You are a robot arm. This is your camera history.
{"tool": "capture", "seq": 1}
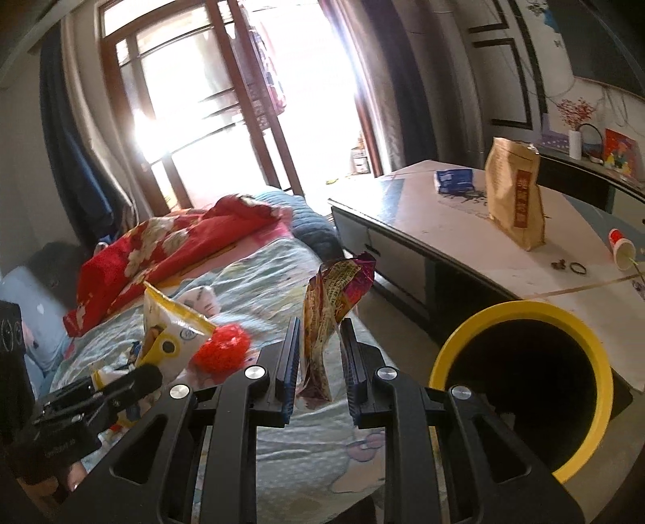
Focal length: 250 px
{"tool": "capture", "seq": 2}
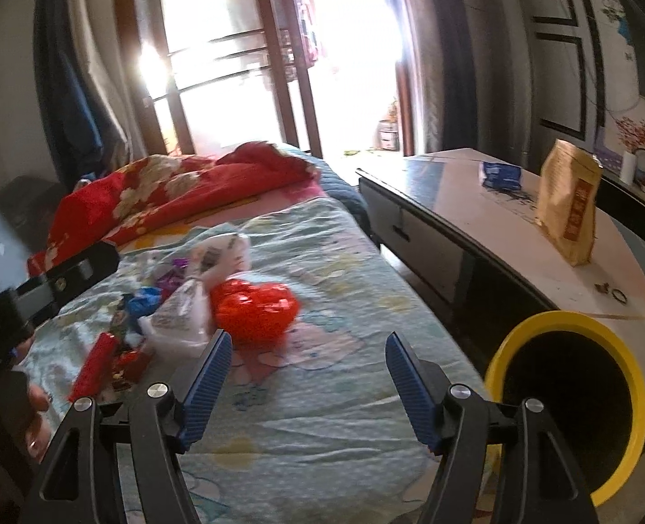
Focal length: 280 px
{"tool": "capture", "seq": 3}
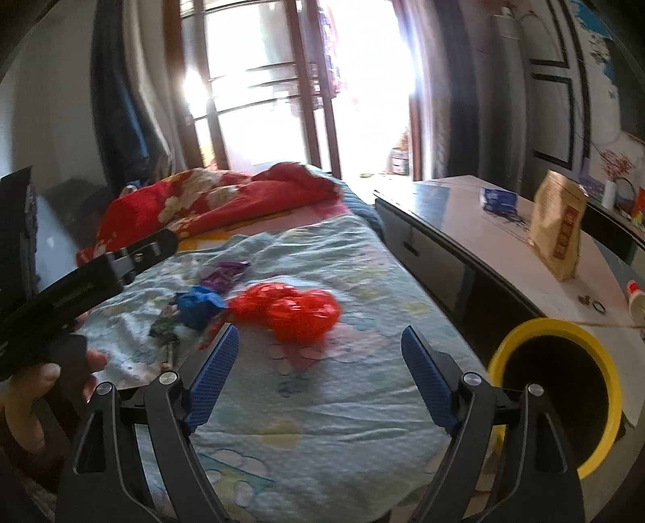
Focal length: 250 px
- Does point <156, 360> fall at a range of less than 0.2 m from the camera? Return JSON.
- {"answer": false}
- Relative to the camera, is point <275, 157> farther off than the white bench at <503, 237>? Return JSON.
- {"answer": true}
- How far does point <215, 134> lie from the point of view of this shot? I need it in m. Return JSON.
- {"answer_m": 1.37}
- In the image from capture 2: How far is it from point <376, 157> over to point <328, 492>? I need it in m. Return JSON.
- {"answer_m": 2.91}
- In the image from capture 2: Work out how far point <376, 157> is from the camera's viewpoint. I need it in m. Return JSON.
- {"answer_m": 2.71}
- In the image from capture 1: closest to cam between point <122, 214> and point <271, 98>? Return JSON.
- {"answer": "point <122, 214>"}
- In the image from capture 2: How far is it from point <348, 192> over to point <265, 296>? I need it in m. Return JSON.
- {"answer_m": 0.64}
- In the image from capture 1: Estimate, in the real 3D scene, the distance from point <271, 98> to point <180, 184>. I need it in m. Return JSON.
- {"answer_m": 0.86}
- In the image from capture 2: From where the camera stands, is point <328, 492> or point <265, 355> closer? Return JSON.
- {"answer": "point <328, 492>"}
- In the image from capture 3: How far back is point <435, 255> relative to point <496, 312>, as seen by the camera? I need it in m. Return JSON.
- {"answer_m": 0.25}
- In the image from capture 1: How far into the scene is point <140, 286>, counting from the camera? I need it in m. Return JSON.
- {"answer_m": 0.53}
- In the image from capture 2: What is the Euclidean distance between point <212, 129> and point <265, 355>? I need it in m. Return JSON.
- {"answer_m": 1.63}
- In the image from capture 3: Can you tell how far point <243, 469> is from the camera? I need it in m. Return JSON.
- {"answer_m": 0.14}
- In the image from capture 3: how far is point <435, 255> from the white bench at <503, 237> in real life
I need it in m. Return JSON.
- {"answer_m": 0.24}
